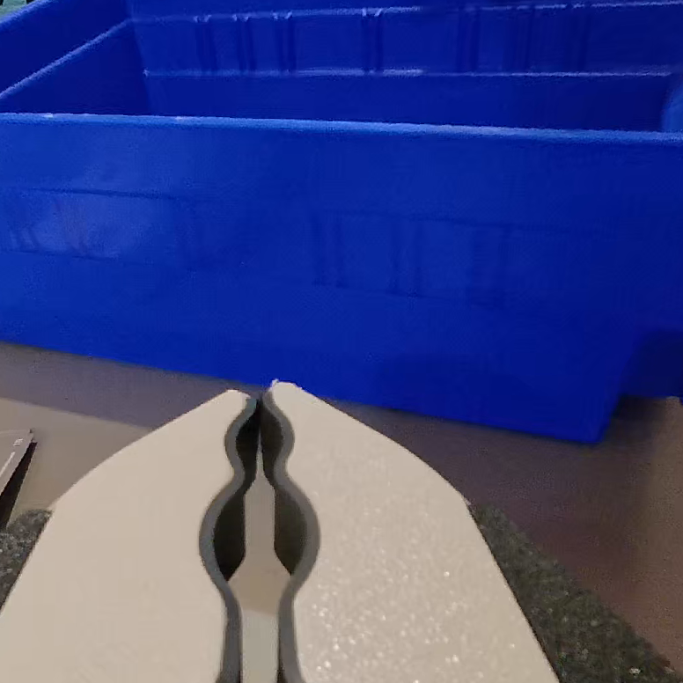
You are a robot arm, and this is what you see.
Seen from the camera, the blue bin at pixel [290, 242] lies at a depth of 8 in.
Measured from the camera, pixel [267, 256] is 9 in away.
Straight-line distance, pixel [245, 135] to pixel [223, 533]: 5 in.
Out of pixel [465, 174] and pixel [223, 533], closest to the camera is pixel [223, 533].
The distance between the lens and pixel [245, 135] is 8 in.
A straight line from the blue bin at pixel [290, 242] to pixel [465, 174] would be 2 in long.
